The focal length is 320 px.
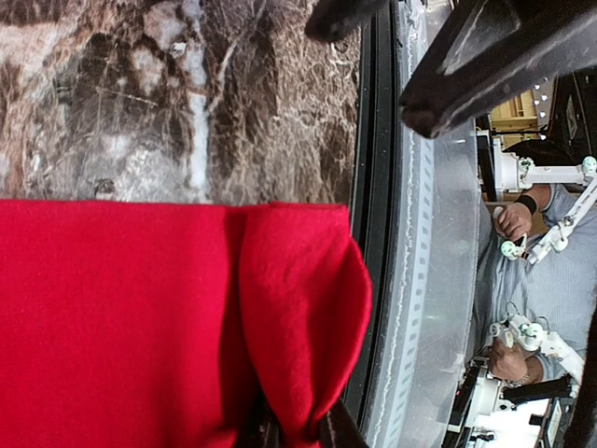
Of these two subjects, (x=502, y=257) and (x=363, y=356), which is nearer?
(x=363, y=356)

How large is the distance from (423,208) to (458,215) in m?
0.159

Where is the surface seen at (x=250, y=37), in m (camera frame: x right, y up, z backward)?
(-0.013, 0.058, -0.087)

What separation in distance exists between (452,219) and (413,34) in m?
0.188

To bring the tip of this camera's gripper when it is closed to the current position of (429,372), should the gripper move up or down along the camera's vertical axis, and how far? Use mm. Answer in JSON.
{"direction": "down", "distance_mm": 91}

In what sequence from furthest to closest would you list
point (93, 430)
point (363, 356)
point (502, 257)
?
point (502, 257) → point (363, 356) → point (93, 430)

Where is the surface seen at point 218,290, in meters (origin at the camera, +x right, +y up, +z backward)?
(-0.017, -0.015, -0.073)

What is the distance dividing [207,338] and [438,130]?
0.227ft

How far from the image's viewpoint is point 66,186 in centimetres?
5.1

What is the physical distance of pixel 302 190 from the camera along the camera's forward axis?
4.28 inches

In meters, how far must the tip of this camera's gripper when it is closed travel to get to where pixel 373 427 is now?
0.115

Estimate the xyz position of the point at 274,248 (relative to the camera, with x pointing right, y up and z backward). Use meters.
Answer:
(-0.004, -0.005, -0.075)

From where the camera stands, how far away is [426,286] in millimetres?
229

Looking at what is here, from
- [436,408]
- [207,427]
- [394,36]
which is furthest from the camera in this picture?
[436,408]

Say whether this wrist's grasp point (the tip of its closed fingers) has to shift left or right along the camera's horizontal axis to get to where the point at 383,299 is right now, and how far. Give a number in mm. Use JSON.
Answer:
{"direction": "right", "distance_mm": 50}

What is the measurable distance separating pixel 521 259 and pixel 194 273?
95.3cm

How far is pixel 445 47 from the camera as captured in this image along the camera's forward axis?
0.062 metres

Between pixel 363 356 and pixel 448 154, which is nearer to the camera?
pixel 363 356

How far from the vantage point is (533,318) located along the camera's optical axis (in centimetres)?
68.8

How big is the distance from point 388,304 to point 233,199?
124 millimetres

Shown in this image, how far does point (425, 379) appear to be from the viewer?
10.11 inches

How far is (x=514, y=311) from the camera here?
72.2 cm

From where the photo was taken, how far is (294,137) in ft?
0.343

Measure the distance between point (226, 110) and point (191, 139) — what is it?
1.5 cm

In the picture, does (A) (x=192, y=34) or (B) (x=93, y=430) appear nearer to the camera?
(B) (x=93, y=430)

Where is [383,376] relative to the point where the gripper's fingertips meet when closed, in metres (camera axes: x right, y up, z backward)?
(0.053, -0.037, -0.079)

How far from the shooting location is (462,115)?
2.21 inches
